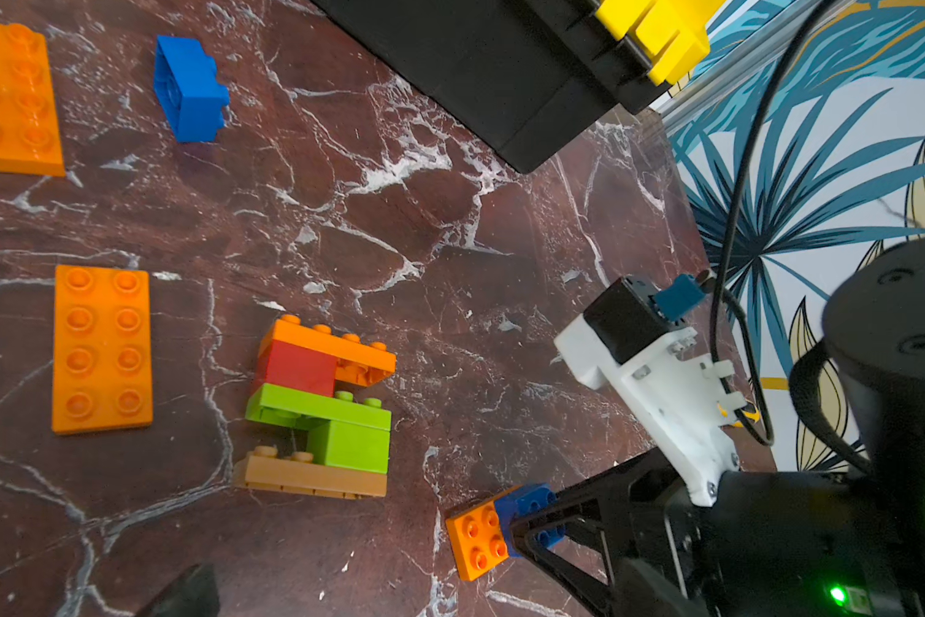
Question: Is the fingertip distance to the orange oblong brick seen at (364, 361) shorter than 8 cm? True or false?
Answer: False.

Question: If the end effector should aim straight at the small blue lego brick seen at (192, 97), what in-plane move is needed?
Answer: That's 10.7 cm to the left and 9.9 cm up.

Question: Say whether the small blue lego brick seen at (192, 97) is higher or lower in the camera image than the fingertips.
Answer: The small blue lego brick seen at (192, 97) is higher in the camera image.

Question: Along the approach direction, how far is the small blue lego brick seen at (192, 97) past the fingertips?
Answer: 16.7 cm more.

